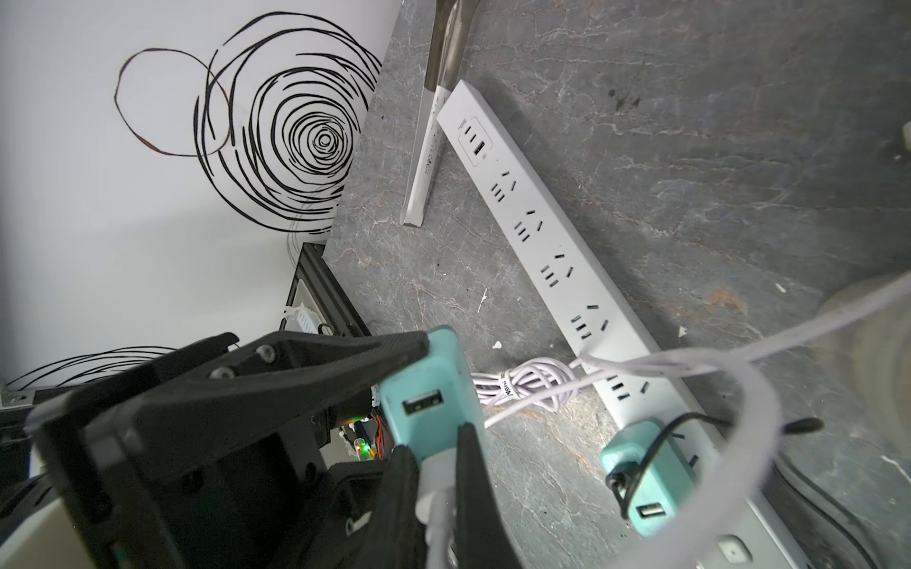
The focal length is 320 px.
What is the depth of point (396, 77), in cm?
49.0
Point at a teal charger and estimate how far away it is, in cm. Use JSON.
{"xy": [428, 398], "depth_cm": 10.4}
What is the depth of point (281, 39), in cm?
43.7
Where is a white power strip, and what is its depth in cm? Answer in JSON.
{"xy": [602, 328], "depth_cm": 23.6}
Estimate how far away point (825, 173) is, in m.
0.199
